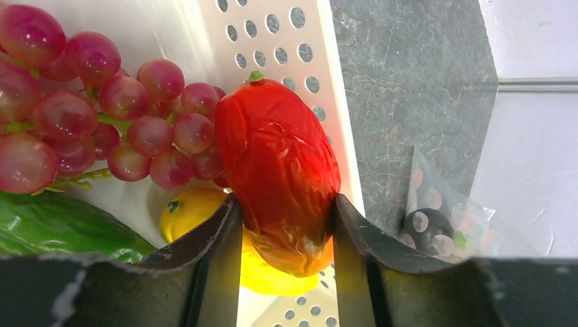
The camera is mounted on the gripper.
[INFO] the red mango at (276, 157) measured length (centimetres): 8
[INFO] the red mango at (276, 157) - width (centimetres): 5
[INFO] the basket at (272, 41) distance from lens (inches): 6
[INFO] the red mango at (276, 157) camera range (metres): 0.11
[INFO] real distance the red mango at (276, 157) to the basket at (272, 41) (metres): 0.06
